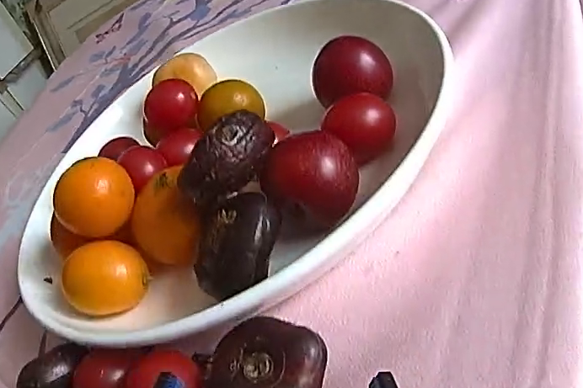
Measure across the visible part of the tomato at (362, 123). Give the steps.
Physical span ≈ 3.0 cm
Edges: (337, 99), (388, 147)
Apparent span = √((388 - 337)² + (147 - 99)²) = 70 px
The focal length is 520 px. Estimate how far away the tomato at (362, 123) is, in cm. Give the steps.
Depth = focal length × physical span / apparent span = 520 × 3.0 / 70 = 22.3 cm
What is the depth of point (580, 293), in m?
0.15
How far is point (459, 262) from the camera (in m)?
0.18
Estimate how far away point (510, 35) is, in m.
0.25
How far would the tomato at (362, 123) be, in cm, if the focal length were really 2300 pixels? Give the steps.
Depth = focal length × physical span / apparent span = 2300 × 3.0 / 70 = 98.6 cm
